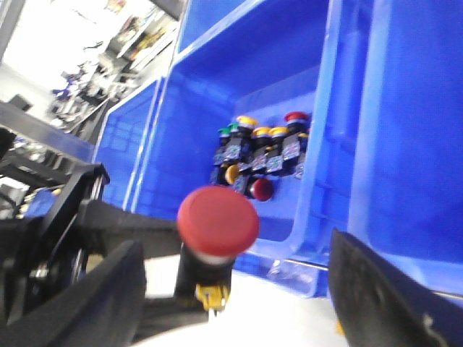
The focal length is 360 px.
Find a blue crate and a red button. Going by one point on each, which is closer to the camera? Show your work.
Blue crate: at (407, 199), depth ~ 26.6 cm
Red button: at (218, 220), depth ~ 16.2 cm
Compare the depths: 16.2 < 26.6
Closer: red button
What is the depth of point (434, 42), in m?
0.313
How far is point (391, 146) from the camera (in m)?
0.263
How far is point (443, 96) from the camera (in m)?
0.311
